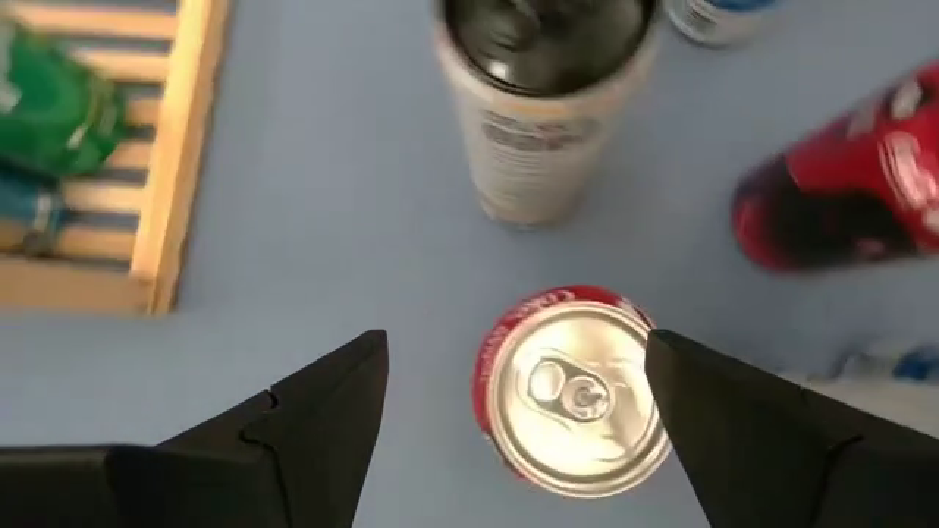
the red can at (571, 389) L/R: right
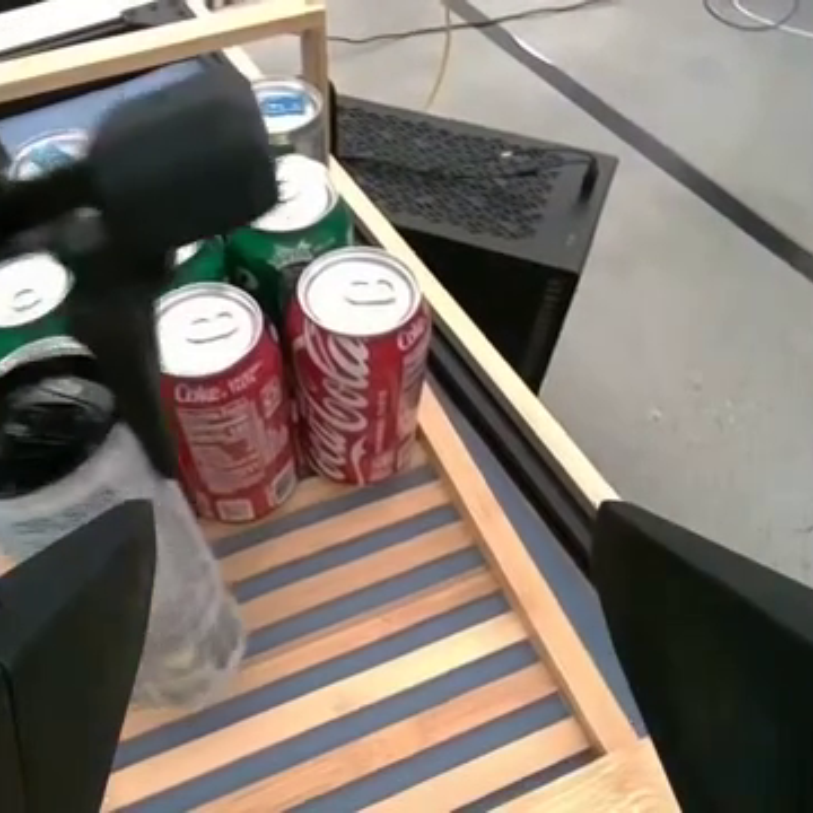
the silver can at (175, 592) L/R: left
